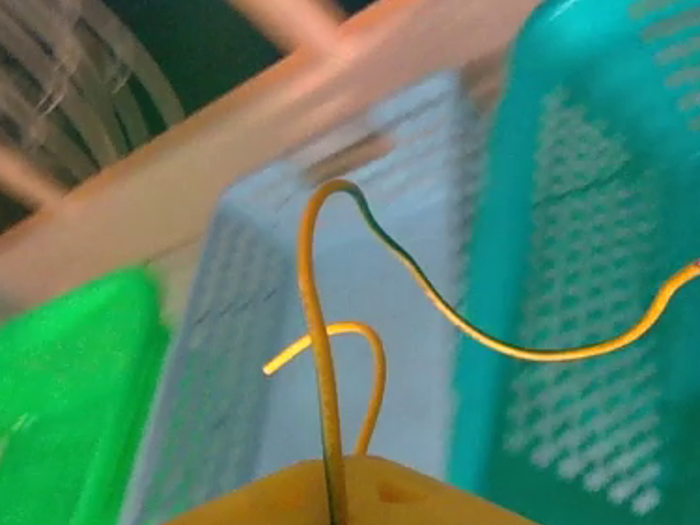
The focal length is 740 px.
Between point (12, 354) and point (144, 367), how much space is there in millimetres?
266

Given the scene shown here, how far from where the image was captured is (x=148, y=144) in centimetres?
59.7

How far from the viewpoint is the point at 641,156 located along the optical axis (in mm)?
353

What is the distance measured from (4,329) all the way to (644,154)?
0.540 meters

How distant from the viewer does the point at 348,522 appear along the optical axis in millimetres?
75

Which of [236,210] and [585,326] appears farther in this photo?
[236,210]

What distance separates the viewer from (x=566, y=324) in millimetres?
293

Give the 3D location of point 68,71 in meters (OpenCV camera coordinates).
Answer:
(-0.212, -0.143, 0.540)

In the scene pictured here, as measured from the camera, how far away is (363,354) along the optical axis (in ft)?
1.502

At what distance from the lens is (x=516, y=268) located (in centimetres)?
28.4

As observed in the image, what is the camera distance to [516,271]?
0.283 meters

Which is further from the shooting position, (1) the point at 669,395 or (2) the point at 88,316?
(2) the point at 88,316

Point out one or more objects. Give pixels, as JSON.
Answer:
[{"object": "tan cable", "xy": [542, 354]}]

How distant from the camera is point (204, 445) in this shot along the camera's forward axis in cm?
44.8

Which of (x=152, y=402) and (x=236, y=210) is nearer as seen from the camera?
(x=152, y=402)

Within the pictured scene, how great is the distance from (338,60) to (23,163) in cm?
32.8

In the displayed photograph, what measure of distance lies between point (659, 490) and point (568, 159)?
0.139 metres

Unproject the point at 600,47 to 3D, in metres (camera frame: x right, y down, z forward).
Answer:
(0.114, -0.098, 0.334)
